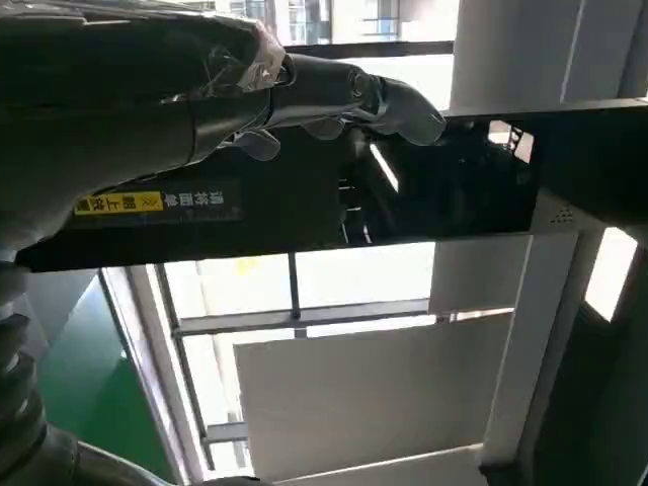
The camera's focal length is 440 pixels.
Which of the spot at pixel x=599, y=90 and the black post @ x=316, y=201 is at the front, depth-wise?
the black post @ x=316, y=201
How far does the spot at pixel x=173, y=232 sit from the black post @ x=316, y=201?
0.16 m
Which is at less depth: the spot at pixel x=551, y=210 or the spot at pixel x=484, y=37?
the spot at pixel x=551, y=210
